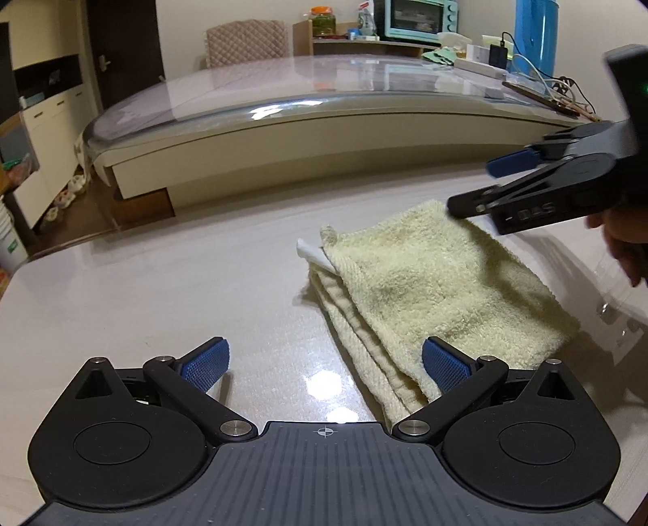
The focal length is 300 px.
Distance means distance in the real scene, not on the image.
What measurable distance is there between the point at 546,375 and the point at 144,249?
0.954 ft

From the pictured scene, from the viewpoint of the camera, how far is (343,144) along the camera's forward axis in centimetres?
29.7

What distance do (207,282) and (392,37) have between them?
1566 millimetres

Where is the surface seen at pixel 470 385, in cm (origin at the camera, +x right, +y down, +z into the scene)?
(4.2, 3.5, 7.5)

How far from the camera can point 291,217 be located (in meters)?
0.26

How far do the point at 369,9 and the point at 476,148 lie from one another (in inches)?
53.67

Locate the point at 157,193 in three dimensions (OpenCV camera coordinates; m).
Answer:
(-0.171, -0.075, 0.274)

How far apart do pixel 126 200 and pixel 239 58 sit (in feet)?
4.45

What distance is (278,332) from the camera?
17.4cm

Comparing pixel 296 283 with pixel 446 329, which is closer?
pixel 446 329

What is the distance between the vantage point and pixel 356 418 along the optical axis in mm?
135

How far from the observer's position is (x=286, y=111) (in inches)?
9.94

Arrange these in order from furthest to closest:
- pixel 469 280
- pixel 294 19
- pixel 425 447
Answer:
1. pixel 294 19
2. pixel 469 280
3. pixel 425 447

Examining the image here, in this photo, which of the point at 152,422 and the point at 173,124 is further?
the point at 173,124

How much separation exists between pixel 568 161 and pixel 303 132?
0.758 feet

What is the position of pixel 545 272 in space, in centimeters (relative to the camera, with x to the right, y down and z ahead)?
(18.5, 0.5, 20.1)

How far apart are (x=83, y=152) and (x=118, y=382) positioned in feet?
1.11

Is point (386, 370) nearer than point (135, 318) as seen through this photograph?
Yes

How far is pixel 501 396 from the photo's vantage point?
79 mm

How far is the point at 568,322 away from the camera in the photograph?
0.14 metres

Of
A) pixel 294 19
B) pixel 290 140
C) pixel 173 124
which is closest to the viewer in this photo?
pixel 173 124

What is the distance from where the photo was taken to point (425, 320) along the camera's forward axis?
6.08 inches

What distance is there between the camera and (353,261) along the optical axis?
7.27 inches
